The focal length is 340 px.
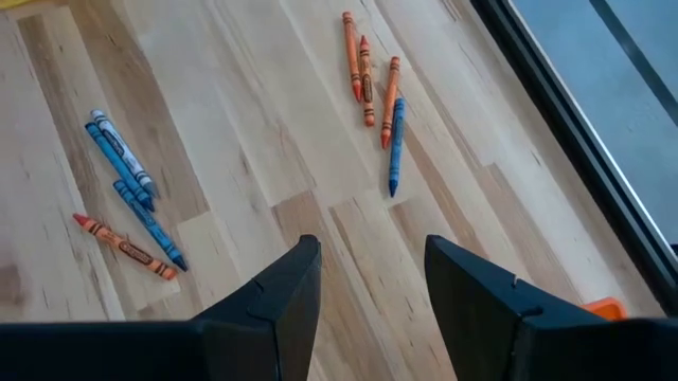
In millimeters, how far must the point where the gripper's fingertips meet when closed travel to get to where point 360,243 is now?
184

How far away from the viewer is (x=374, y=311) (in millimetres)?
280

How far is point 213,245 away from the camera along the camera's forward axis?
278 millimetres

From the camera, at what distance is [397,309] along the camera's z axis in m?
0.282

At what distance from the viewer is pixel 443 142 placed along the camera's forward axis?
320mm

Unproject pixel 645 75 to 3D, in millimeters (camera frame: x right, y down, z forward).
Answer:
(1306, -500, 1481)

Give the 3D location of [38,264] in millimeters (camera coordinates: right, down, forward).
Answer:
(-235, 57, 260)

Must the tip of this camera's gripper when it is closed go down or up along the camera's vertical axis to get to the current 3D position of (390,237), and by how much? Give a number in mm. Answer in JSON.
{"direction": "down", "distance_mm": 22}

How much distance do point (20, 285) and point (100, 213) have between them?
0.073 m

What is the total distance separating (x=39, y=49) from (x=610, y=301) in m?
0.503

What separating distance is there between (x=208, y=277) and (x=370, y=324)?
13.5 cm

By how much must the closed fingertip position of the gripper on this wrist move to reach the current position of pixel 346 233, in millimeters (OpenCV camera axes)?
(-9, 18, 182)

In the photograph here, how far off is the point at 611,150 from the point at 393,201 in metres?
1.506

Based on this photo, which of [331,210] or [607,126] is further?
[607,126]

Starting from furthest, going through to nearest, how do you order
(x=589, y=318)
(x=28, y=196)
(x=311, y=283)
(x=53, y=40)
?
(x=53, y=40), (x=28, y=196), (x=311, y=283), (x=589, y=318)

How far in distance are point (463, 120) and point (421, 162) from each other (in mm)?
62

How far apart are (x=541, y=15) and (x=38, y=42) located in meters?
1.755

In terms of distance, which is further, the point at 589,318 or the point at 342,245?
the point at 342,245

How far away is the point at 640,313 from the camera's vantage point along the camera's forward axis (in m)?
0.303

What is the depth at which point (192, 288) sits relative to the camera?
0.269 meters

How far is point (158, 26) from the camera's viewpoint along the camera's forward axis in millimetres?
314

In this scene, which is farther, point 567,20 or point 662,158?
point 567,20

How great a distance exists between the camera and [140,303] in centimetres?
26.2

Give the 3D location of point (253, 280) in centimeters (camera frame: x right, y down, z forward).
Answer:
(-1.9, 1.9, 7.2)

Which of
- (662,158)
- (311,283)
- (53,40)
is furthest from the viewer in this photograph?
(662,158)

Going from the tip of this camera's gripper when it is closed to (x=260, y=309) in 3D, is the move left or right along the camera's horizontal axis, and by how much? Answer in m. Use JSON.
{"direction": "left", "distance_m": 0.026}

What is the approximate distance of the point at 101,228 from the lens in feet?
0.868
